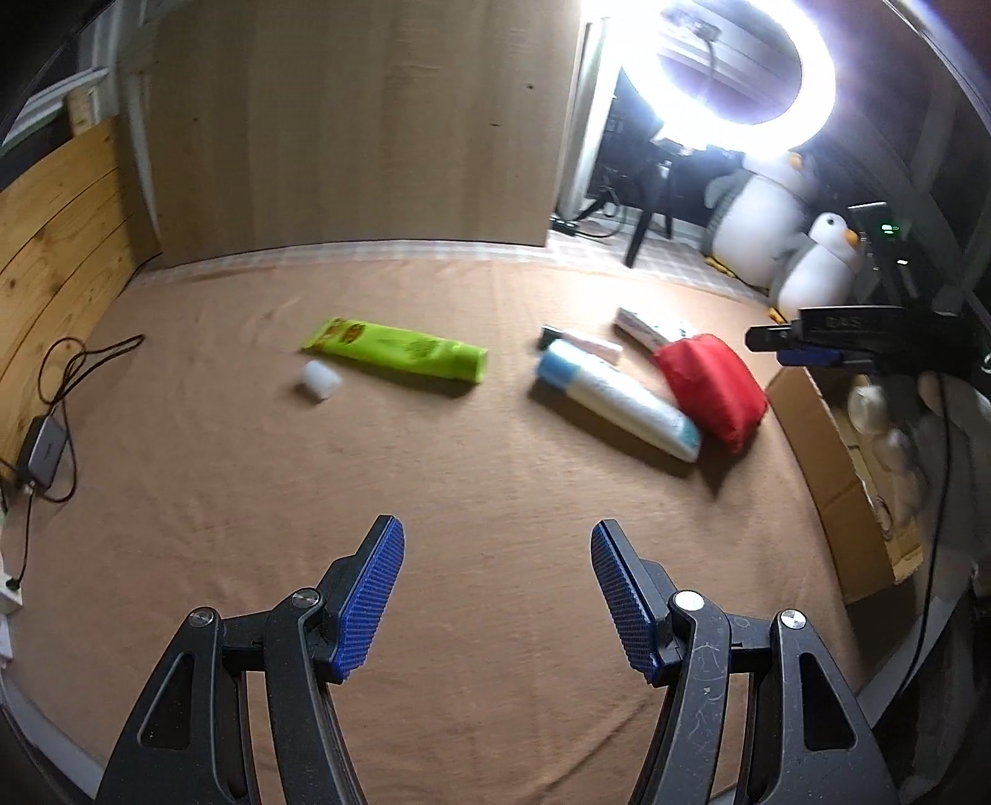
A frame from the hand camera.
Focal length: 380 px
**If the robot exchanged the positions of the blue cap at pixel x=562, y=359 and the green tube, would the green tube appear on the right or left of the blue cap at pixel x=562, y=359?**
right

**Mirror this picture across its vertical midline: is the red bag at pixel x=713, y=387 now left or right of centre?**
left

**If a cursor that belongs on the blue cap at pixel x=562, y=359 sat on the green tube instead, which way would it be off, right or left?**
left

